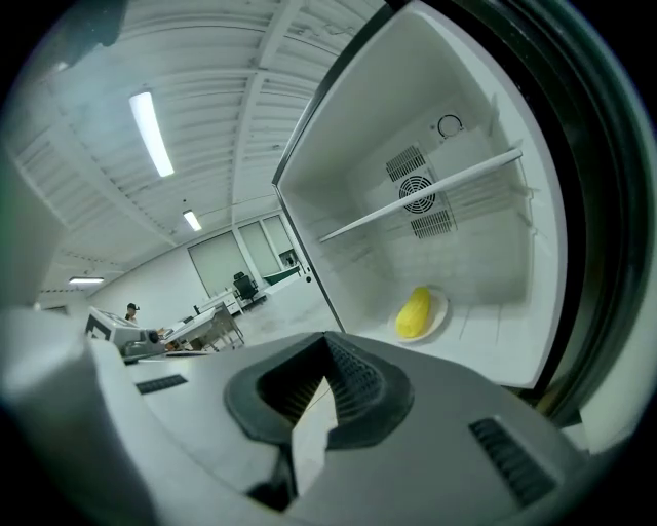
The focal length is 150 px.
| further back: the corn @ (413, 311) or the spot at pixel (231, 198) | the spot at pixel (231, 198) |
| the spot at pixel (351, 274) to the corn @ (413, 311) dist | 0.2 m |
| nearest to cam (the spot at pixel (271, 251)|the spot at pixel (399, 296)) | the spot at pixel (399, 296) |
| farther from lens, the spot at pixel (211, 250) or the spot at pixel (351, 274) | the spot at pixel (211, 250) |
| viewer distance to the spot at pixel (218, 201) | 3.1 m |
